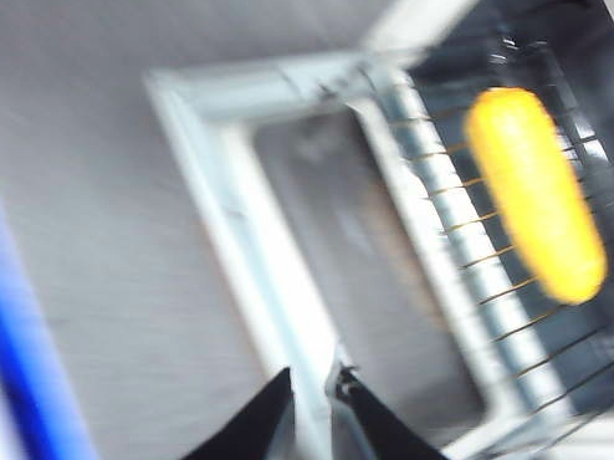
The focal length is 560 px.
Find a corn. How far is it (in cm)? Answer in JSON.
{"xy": [536, 207], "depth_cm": 32.8}
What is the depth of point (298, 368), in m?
0.351
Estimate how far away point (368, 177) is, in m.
0.419
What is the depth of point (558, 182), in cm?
32.4
